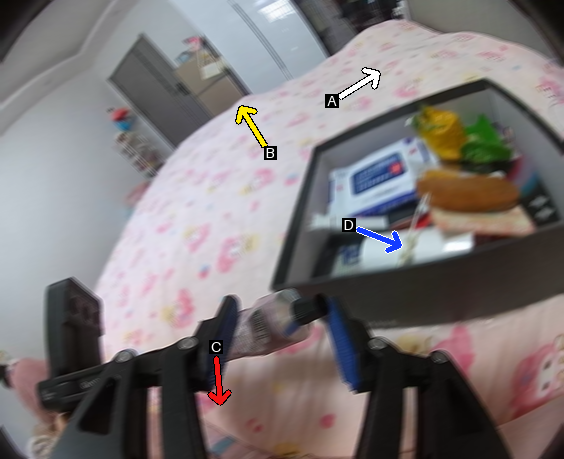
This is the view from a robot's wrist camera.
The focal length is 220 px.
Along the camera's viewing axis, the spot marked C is 9.0 inches out.
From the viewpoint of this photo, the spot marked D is 6.2 inches away.
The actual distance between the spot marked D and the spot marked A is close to 27.5 inches.
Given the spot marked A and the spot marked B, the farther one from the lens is the spot marked B.
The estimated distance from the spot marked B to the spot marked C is 45.0 inches.
